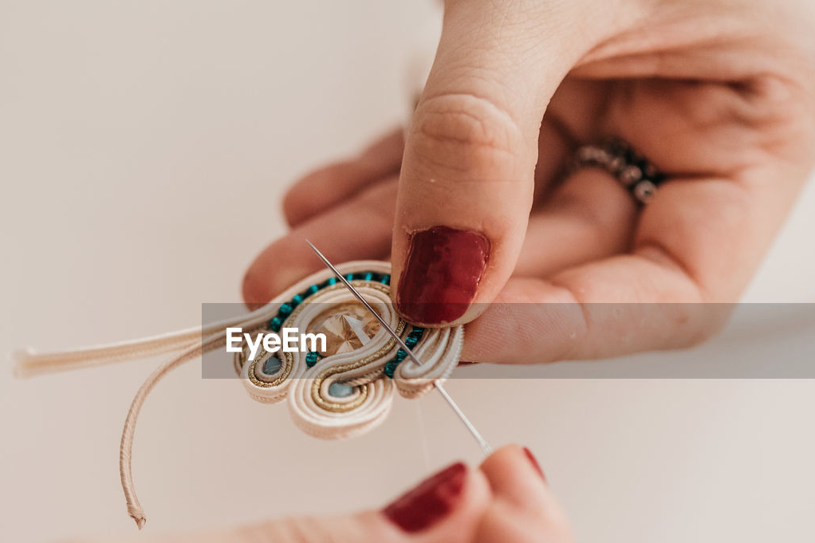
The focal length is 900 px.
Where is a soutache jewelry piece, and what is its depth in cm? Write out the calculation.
Location: (293, 377)
Edges: (20, 377), (461, 340)
Apparent size = sqrt((461 - 20)**2 + (377 - 340)**2) = 443 px
True size ~ 6.0 cm
Depth = focal length * true size / apparent size = 900 * 6.0 / 443 = 12.2 cm
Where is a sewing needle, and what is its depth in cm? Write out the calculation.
Location: (407, 349)
Edges: (307, 239), (490, 451)
Apparent size = sqrt((490 - 307)**2 + (451 - 239)**2) = 280 px
True size ~ 3.7 cm
Depth = focal length * true size / apparent size = 900 * 3.7 / 280 = 11.9 cm
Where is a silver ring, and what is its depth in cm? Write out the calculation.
Location: (621, 167)
Edges: (578, 147), (659, 185)
Apparent size = sqrt((659 - 578)**2 + (185 - 147)**2) = 89 px
True size ~ 1.7 cm
Depth = focal length * true size / apparent size = 900 * 1.7 / 89 = 17.2 cm
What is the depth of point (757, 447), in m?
0.173
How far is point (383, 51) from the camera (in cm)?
23.3
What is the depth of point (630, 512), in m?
0.168
